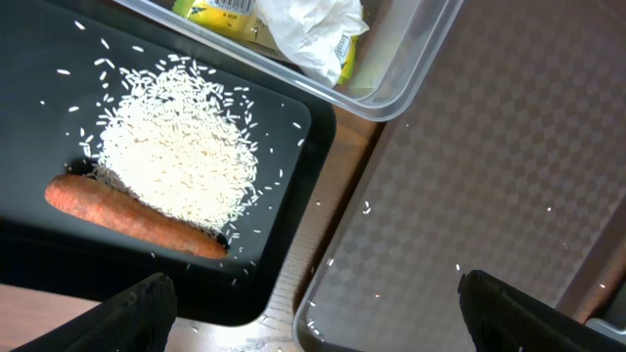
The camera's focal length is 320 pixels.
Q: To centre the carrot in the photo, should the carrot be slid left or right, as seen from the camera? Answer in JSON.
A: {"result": "right"}
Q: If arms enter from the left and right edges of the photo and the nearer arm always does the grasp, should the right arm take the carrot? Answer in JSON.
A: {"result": "no"}
